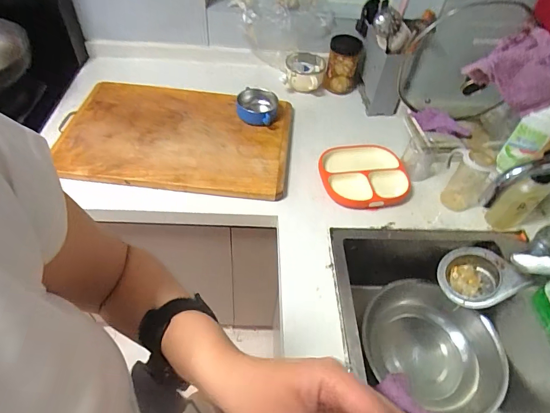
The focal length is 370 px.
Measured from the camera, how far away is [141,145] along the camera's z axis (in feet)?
2.878

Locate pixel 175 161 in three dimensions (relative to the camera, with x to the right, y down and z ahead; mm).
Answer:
(-229, -105, 843)

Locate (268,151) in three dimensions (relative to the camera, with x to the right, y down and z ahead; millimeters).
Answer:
(-15, -134, 895)

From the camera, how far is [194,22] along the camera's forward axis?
1.161m

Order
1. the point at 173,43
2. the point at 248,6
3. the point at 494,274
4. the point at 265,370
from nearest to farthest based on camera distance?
the point at 265,370, the point at 494,274, the point at 248,6, the point at 173,43

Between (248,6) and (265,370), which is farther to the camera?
(248,6)

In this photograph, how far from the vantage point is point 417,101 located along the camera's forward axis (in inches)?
39.89

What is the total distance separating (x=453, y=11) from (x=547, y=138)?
0.341 m

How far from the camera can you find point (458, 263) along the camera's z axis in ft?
2.714

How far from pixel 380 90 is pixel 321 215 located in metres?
0.479

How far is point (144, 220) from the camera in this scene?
807 millimetres

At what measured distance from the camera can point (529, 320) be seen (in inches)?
29.66

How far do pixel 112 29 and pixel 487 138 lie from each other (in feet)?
3.747

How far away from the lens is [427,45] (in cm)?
88.5

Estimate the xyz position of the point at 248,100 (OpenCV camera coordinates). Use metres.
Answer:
(-0.072, -0.290, 1.001)

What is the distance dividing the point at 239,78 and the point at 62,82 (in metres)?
0.541

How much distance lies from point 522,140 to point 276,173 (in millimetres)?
564

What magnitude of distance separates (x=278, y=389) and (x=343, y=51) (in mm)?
1104

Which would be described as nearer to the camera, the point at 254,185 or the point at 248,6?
the point at 254,185

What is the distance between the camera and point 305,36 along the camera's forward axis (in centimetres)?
116.4

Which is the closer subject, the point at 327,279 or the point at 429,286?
the point at 327,279

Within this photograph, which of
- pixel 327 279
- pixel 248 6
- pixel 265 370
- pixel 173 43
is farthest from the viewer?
pixel 173 43

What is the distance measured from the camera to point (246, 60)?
1214 millimetres
